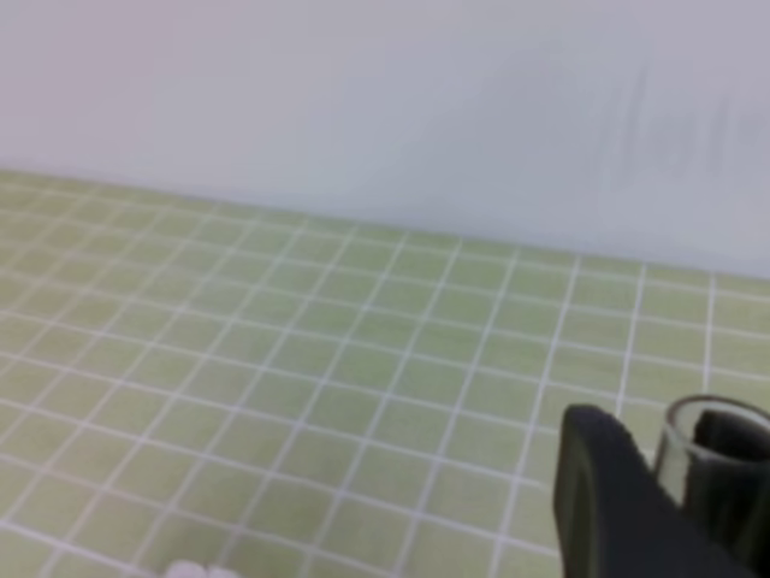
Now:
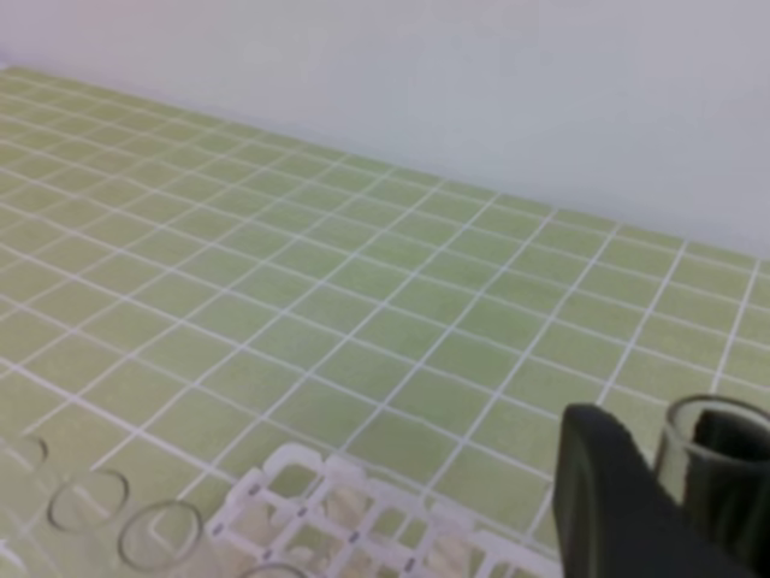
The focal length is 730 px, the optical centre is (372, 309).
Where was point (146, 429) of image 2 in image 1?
[70, 542]
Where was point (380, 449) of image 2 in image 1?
[272, 517]
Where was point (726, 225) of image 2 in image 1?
[549, 230]
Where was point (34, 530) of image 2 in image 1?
out of view
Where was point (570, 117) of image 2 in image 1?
[402, 155]
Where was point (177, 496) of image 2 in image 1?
out of view
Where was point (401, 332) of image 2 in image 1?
[281, 395]
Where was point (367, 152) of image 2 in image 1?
[234, 199]
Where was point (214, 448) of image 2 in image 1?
[131, 547]
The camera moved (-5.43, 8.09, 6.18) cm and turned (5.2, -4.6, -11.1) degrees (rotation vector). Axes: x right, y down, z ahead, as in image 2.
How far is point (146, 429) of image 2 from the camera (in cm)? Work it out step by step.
In image 1: (70, 542)
Lens distortion: small
Without the rotation = (70, 542) rotated by (-5.2, 4.6, 11.1) degrees = (84, 550)
Shift in y = 550 - 429 = 121 px
Pixels from centre = 550 - 309 = 241 px
Depth = (focal length * move down - pixels from centre * move ahead) / shift = (730 * 8.09 - 241 * 6.18) / 121 = (5905.7 - 1489.38) / 121 = 4416.32 / 121 = 36.5 cm
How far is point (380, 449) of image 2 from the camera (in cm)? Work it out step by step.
In image 1: (272, 517)
Lens distortion: small
Without the rotation = (272, 517) rotated by (-5.2, 4.6, 11.1) degrees = (284, 570)
Shift in y = 570 - 449 = 121 px
Pixels from centre = 570 - 309 = 261 px
Depth = (focal length * move down - pixels from centre * move ahead) / shift = (730 * 8.09 - 261 * 6.18) / 121 = (5905.7 - 1612.98) / 121 = 4292.72 / 121 = 35.5 cm
